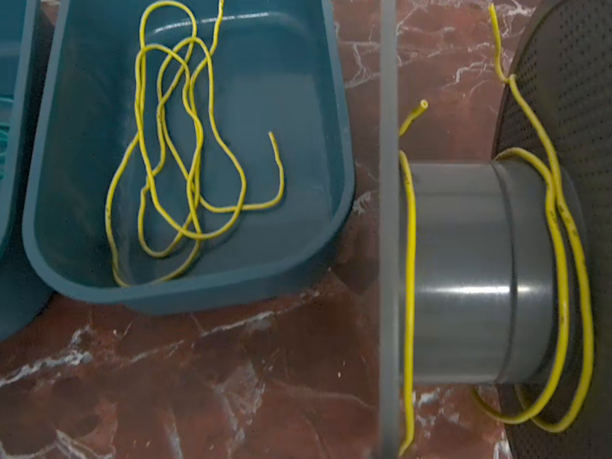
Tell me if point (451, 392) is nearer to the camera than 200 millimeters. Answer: no
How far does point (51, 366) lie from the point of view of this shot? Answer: 296 millimeters
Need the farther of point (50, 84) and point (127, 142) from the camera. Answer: point (127, 142)
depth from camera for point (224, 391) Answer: 273 millimeters
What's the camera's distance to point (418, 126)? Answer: 325 millimeters
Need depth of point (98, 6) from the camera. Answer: 338 millimeters
